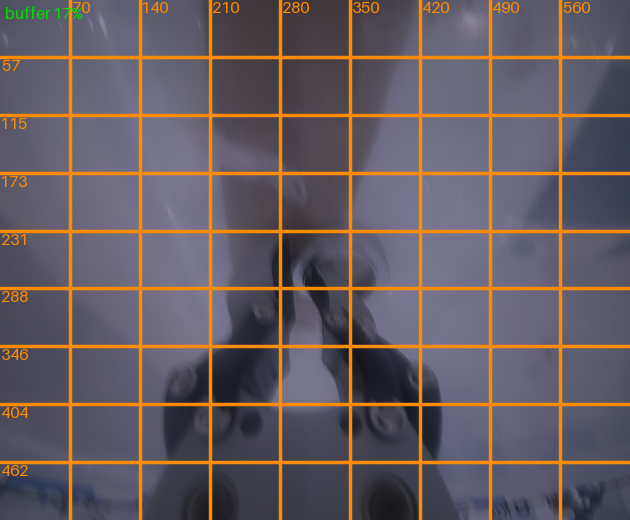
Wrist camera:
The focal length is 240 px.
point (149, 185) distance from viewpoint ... 109 millimetres
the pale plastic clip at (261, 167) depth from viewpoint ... 102 millimetres
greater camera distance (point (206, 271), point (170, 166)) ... point (206, 271)
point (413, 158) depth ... 96 millimetres
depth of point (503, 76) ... 75 millimetres
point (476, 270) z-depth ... 134 millimetres
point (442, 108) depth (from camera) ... 83 millimetres
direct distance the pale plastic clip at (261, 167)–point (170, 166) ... 41 millimetres
